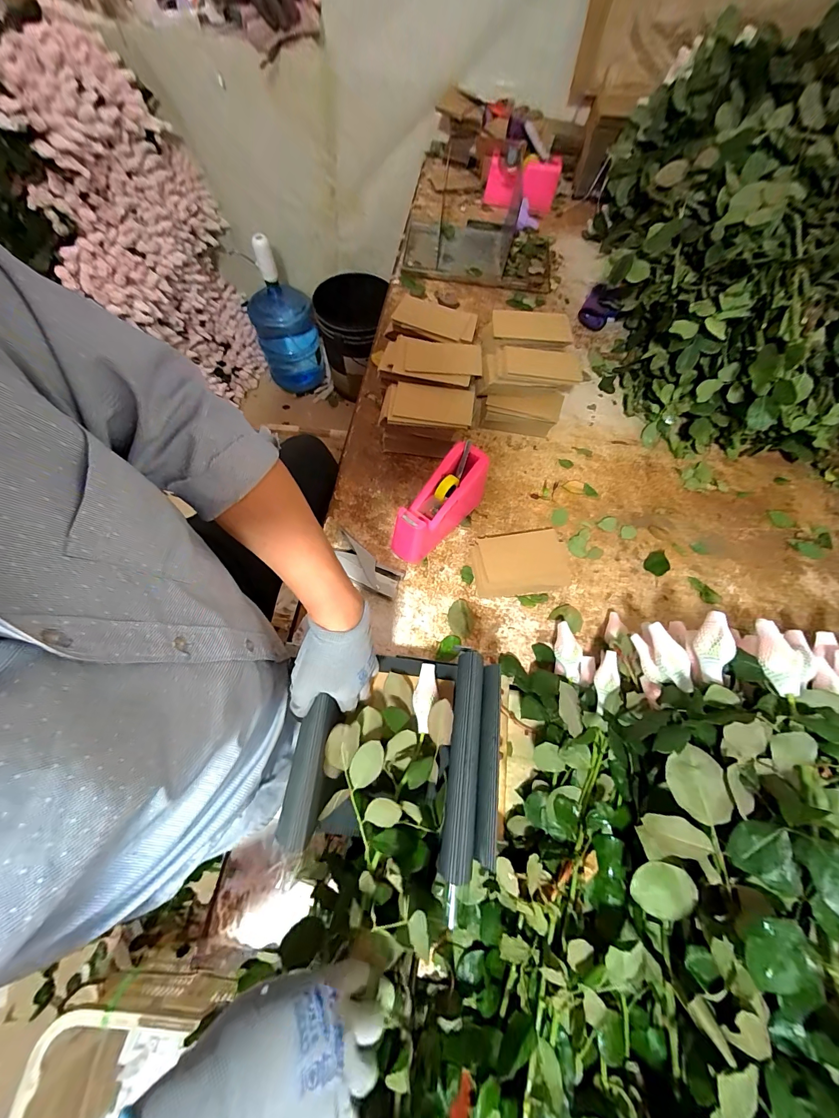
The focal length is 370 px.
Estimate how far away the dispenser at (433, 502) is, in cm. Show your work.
Opposite edges: (484, 452), (395, 556)
Real span ≈ 23.0 cm
Span in pixels = √((484 - 395)² + (556 - 452)²) = 137 px
Depth = focal length · real span / span in pixels = 370 · 23.0 / 137 = 62.1 cm
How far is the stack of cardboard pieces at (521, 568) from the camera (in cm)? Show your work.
Opposite edges: (472, 570), (569, 558)
Real span ≈ 16.7 cm
Span in pixels = √((569 - 472)² + (570 - 558)²) = 98 px
Depth = focal length · real span / span in pixels = 370 · 16.7 / 98 = 63.1 cm
